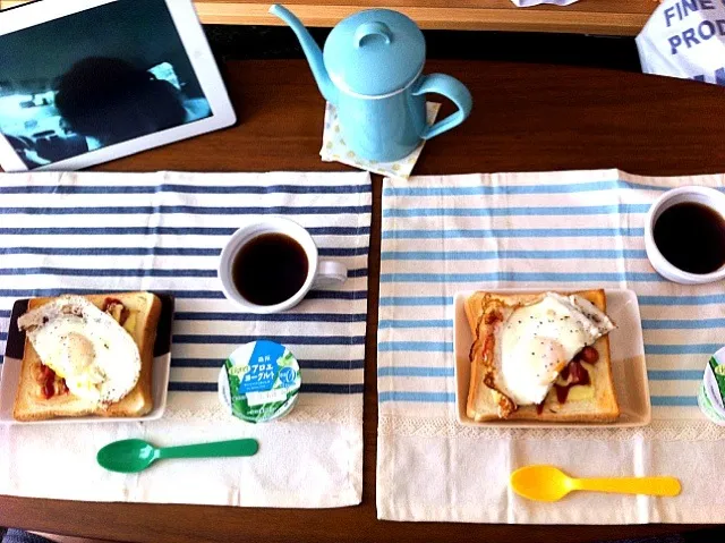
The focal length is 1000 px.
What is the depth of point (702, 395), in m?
0.87
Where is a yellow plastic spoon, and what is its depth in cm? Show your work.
Location: (565, 484)
Edge pixels: (511, 482), (679, 486)
Span in pixels = sqrt((679 - 511)**2 + (486 - 482)**2) = 168 px
True span ~ 14.3 cm
Depth = focal length * true span / span in pixels = 1000 * 14.3 / 168 = 85.1 cm
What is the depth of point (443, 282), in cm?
92.7
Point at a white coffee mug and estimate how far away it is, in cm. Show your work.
Location: (295, 232)
Edge pixels: (220, 257), (347, 269)
Span in pixels = sqrt((347 - 220)**2 + (269 - 257)**2) = 128 px
True span ~ 11.5 cm
Depth = focal length * true span / span in pixels = 1000 * 11.5 / 128 = 89.8 cm
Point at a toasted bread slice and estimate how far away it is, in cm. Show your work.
Location: (551, 408)
Edge pixels: (471, 348), (617, 404)
Span in pixels = sqrt((617 - 471)**2 + (404 - 348)**2) = 156 px
True span ~ 13.3 cm
Depth = focal length * true span / span in pixels = 1000 * 13.3 / 156 = 85.3 cm
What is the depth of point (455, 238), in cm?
94.3
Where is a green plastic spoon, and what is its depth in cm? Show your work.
Location: (152, 454)
Edge pixels: (96, 458), (258, 446)
Span in pixels = sqrt((258 - 96)**2 + (458 - 446)**2) = 162 px
True span ~ 14.2 cm
Depth = focal length * true span / span in pixels = 1000 * 14.2 / 162 = 87.7 cm
